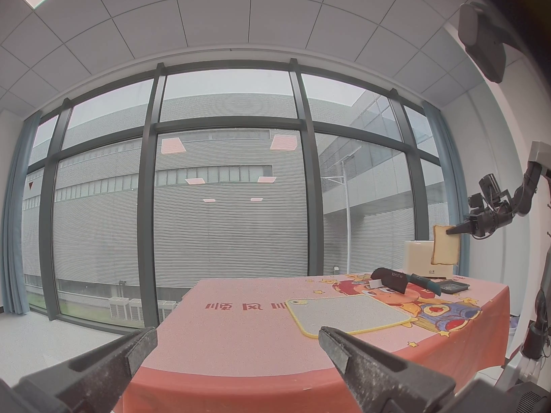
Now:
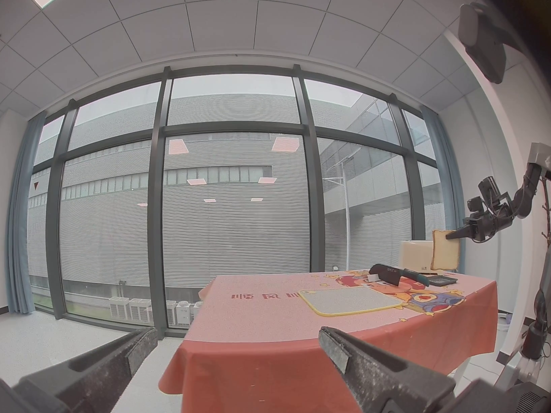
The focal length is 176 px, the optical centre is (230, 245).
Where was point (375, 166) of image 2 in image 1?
[376, 165]
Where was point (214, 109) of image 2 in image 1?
[208, 105]
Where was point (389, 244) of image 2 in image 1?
[392, 245]
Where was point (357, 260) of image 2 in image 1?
[358, 262]
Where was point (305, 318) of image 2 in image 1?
[286, 338]
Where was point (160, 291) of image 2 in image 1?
[151, 293]
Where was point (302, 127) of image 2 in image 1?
[299, 122]
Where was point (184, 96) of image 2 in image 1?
[179, 97]
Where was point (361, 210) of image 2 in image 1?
[362, 210]
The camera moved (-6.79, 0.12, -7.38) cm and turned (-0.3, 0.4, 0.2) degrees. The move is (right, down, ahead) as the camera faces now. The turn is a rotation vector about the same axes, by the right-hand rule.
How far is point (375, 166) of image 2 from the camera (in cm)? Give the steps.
Match in image 1: (376, 165)
Lens distortion: too large to triangulate
Estimated depth ≈ 151.0 cm
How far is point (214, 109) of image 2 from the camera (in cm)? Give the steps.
Match in image 1: (208, 105)
Lens distortion: too large to triangulate
Estimated depth ≈ 155.7 cm
